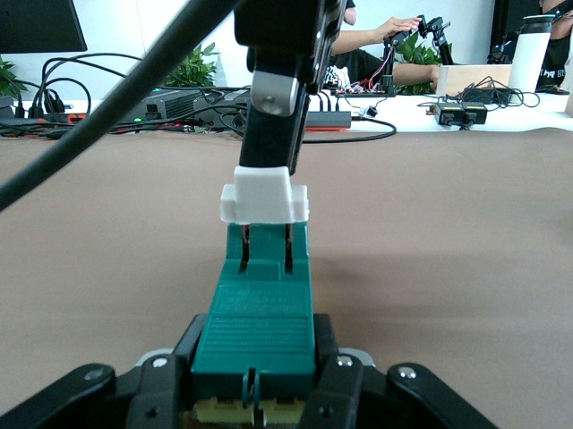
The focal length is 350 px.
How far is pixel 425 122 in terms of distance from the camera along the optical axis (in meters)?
0.735

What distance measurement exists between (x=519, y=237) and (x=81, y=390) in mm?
283

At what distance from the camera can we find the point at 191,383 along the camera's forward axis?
0.124 metres

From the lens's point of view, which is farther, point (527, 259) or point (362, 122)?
point (362, 122)

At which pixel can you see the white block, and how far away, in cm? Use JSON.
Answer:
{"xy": [264, 198], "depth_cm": 15.2}

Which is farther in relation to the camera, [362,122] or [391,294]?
[362,122]

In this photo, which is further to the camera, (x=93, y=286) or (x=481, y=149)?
(x=481, y=149)

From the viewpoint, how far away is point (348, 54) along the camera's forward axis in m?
1.702

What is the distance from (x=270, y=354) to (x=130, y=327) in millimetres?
98

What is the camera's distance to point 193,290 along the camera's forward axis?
209mm

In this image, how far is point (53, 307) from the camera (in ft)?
0.649

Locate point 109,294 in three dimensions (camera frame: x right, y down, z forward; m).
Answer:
(-0.108, 0.046, 0.207)

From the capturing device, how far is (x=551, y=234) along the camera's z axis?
26.0 centimetres

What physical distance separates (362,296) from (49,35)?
851 mm

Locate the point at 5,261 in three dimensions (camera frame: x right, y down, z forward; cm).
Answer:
(-20.1, 3.0, 24.4)

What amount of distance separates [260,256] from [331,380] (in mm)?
77

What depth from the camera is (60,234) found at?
280mm

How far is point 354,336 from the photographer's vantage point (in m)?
0.172
